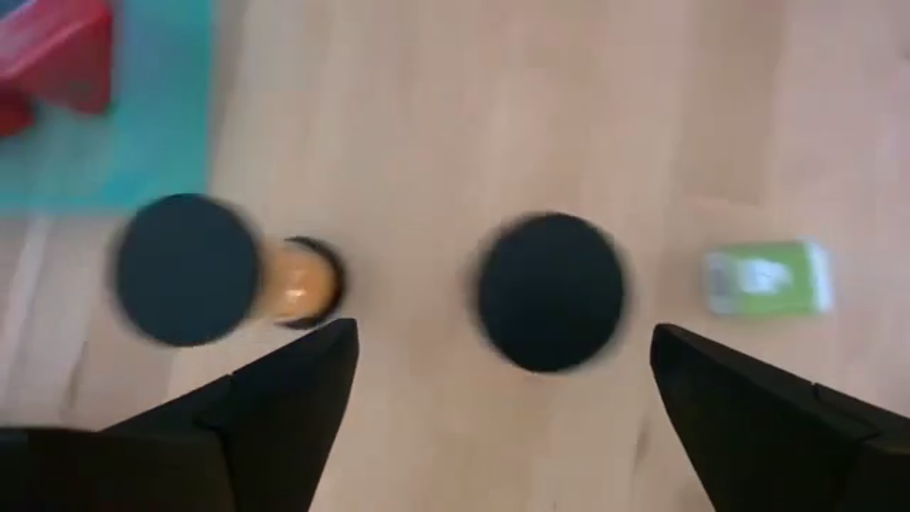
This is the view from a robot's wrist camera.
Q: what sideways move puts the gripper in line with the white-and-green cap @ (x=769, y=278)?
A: Right: 0.120 metres.
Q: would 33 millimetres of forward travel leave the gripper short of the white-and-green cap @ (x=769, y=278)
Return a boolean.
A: True
